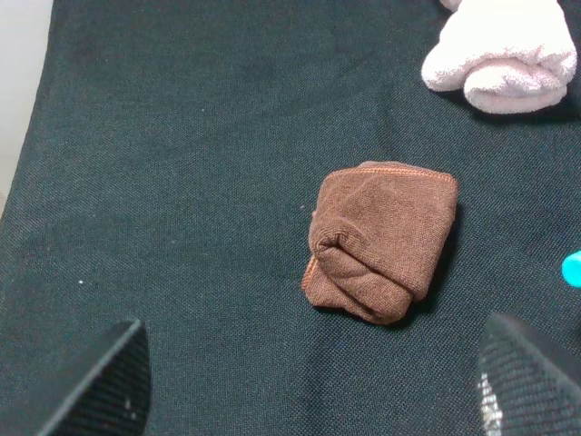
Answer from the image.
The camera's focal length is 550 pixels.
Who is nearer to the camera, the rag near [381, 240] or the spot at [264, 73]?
the rag near [381, 240]

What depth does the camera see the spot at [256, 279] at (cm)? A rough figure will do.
40 centimeters

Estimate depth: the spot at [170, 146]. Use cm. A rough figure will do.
46 centimeters

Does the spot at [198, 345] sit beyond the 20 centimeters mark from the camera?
yes

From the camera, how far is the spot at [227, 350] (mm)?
370 millimeters

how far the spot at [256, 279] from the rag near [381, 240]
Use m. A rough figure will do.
0.10 meters

